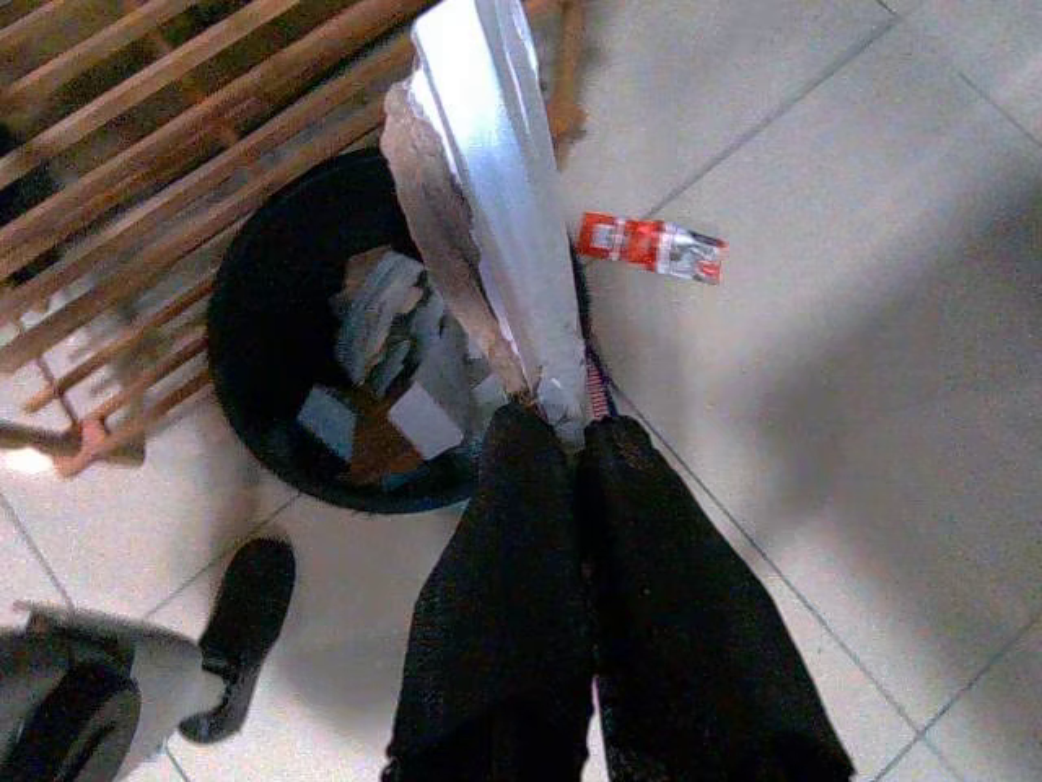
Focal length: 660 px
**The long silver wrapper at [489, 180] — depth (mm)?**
Estimated at 89 mm.

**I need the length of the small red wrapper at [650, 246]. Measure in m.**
Probably 0.171 m.

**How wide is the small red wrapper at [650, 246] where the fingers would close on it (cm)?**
Approximately 5.9 cm.

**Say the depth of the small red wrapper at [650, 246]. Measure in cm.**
That's 75.6 cm.

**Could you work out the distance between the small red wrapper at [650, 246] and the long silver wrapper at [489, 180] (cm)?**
My estimate is 69.7 cm.

